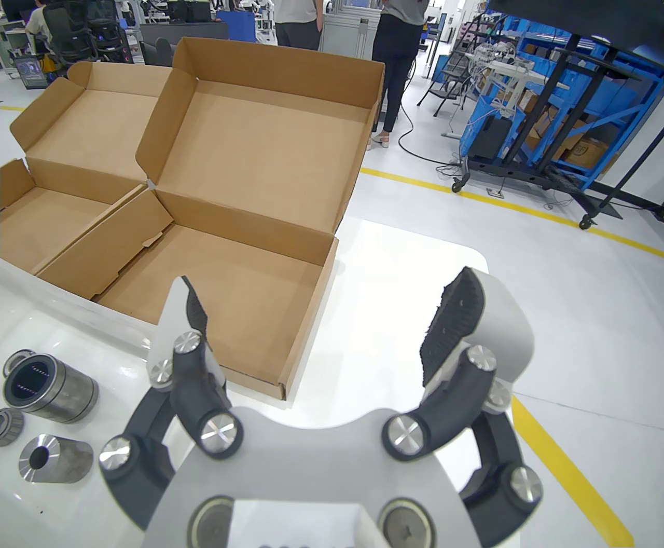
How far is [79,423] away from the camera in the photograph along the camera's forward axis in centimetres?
23.9

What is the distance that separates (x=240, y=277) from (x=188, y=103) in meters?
0.303

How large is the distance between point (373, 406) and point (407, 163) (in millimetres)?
2085

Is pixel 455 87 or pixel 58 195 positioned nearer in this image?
pixel 58 195

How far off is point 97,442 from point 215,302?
189 millimetres

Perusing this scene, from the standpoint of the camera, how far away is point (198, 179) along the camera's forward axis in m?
0.384

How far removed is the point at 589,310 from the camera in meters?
1.150

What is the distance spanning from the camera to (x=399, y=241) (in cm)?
46.2

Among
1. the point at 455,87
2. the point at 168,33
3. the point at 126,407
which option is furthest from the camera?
the point at 455,87

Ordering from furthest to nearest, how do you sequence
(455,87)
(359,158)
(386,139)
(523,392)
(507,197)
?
(455,87), (386,139), (507,197), (523,392), (359,158)

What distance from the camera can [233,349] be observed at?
303 mm

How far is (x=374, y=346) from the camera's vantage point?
328 mm

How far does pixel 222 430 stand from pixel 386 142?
7.992 feet

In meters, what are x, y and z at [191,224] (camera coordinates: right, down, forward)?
(-0.228, -0.063, 0.420)

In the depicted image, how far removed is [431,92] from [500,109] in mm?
1927

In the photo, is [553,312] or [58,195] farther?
[553,312]

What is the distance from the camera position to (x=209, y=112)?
15.52 inches

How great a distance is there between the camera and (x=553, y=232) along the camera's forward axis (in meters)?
1.574

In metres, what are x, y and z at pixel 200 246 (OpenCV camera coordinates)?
(-0.205, -0.025, 0.406)

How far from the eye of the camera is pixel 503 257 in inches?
53.53

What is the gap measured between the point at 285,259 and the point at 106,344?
0.845ft

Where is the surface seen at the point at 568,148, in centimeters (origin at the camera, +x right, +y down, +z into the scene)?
(203.2, -94.2, 188.7)

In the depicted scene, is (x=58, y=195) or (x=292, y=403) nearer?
(x=292, y=403)
